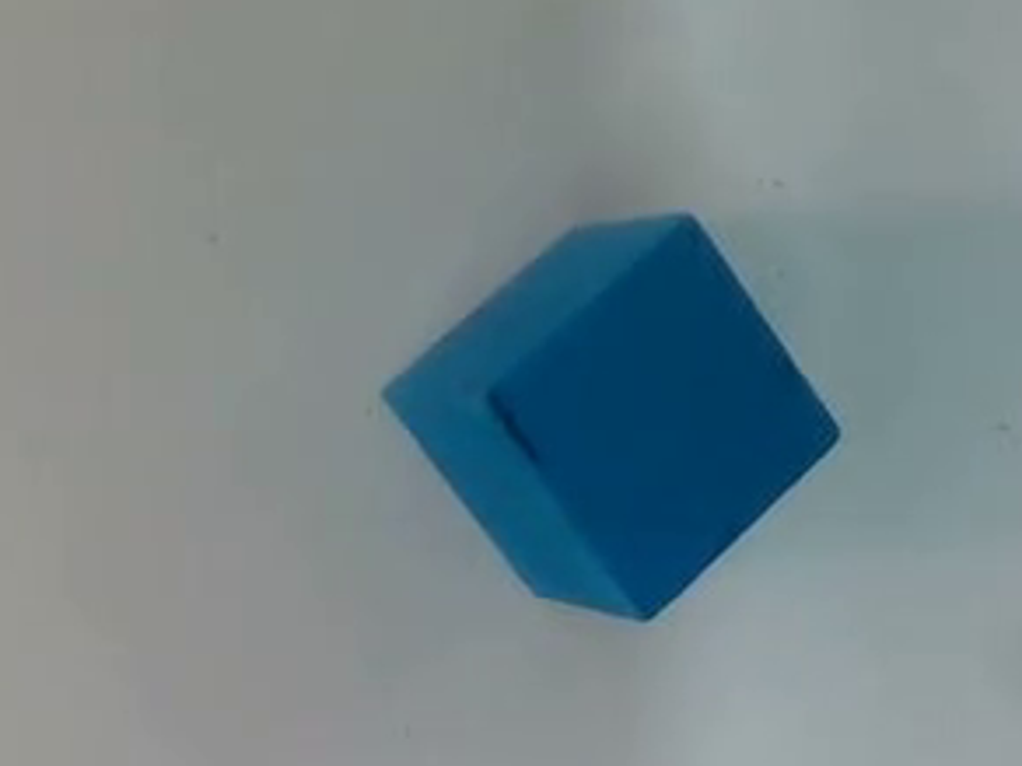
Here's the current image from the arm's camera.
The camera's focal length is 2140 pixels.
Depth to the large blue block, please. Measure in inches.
approx. 14 inches
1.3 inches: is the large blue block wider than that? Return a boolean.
true
